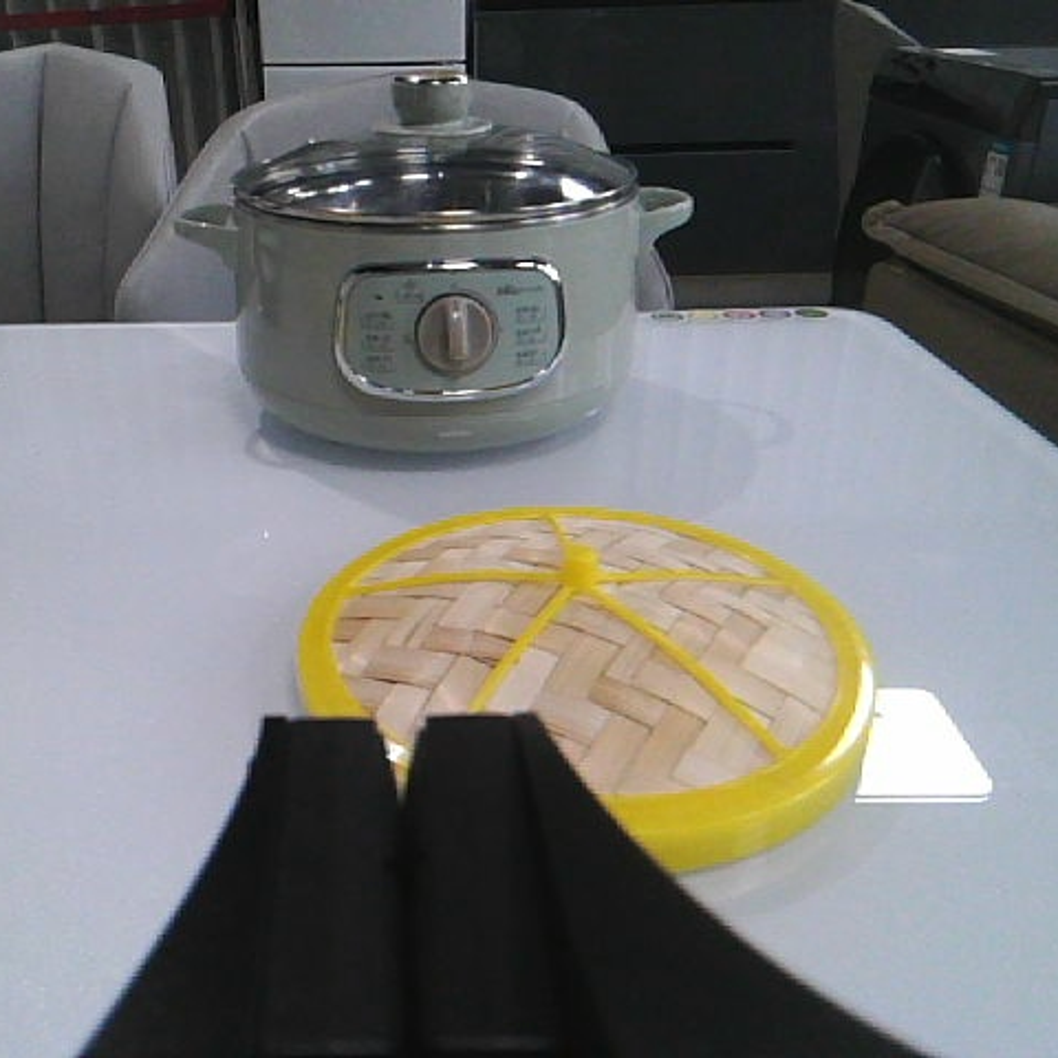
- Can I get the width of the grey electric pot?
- 227 millimetres
